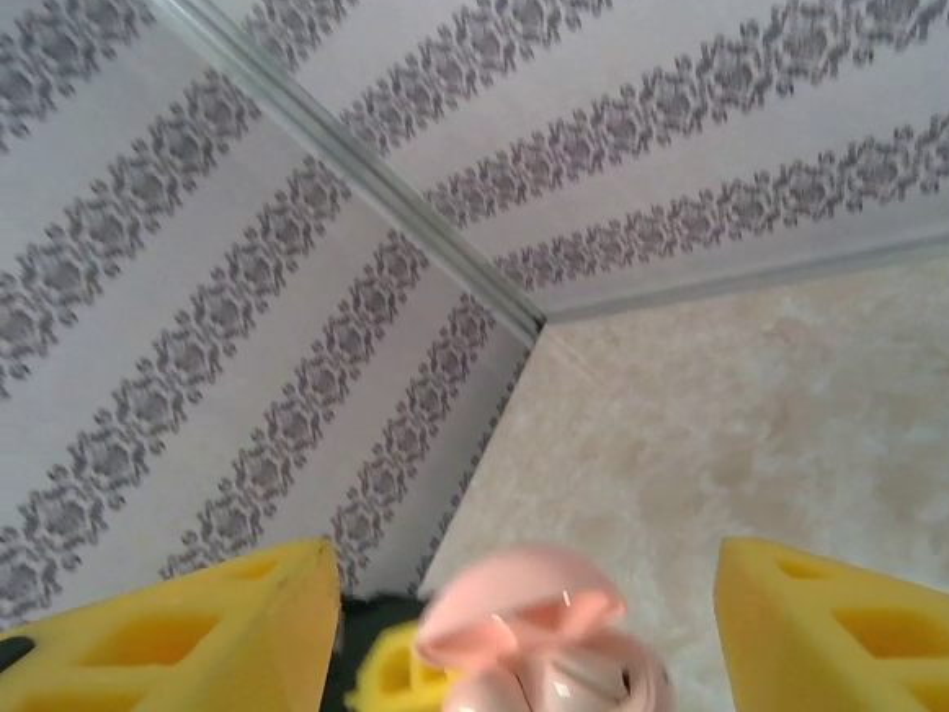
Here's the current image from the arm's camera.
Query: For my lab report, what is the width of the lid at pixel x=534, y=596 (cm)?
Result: About 2.1 cm
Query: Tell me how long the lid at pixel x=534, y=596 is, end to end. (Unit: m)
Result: About 0.041 m
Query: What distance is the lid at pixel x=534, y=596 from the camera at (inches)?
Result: About 5.1 in
